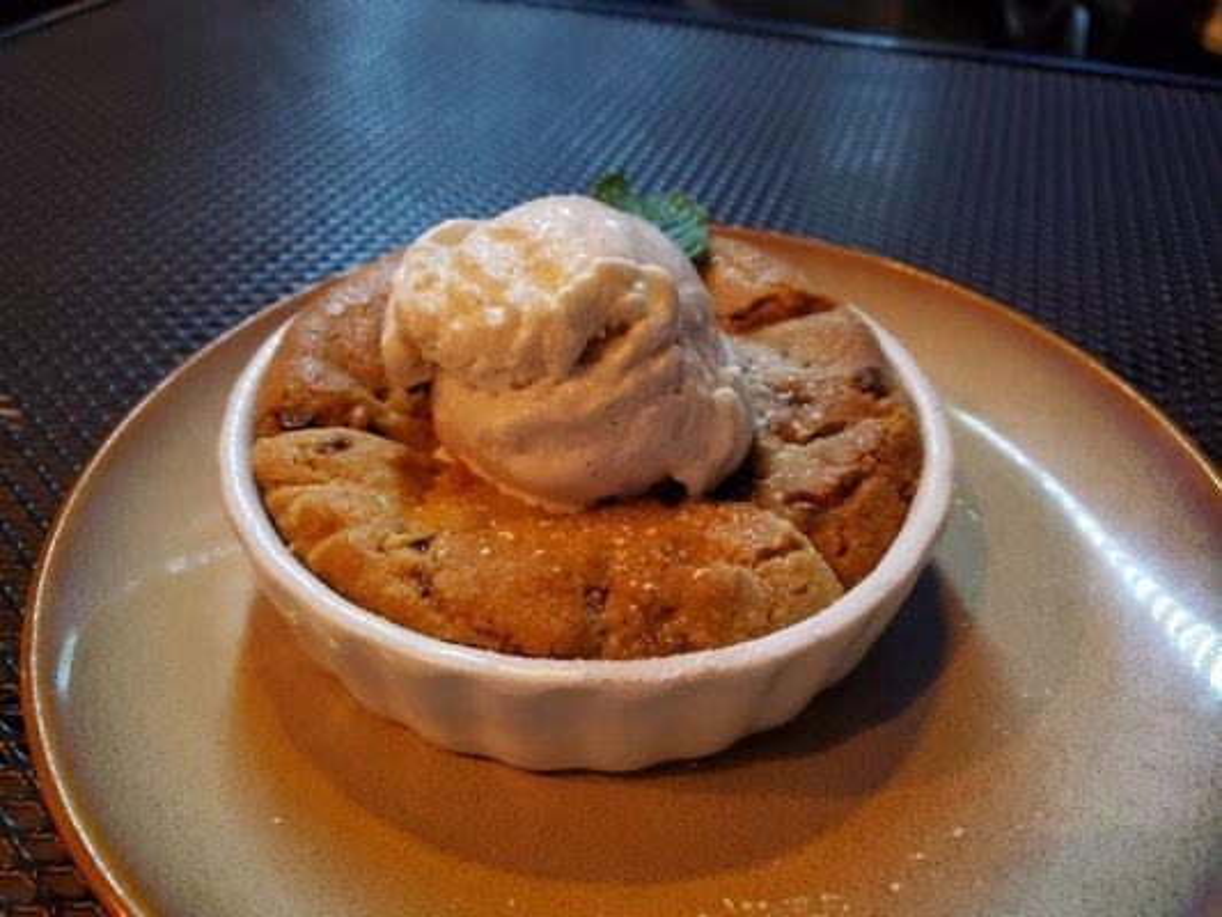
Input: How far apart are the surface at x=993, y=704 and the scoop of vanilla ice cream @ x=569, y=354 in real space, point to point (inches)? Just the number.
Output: 3.9
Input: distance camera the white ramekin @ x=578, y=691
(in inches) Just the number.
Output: 11.1
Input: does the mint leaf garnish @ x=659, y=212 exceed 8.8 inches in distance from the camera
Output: yep
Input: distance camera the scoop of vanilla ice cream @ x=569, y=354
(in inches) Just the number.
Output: 11.6
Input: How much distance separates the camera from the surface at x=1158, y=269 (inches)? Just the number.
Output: 18.5
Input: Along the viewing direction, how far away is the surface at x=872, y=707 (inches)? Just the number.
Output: 12.4
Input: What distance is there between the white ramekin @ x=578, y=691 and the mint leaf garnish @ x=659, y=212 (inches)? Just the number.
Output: 5.0
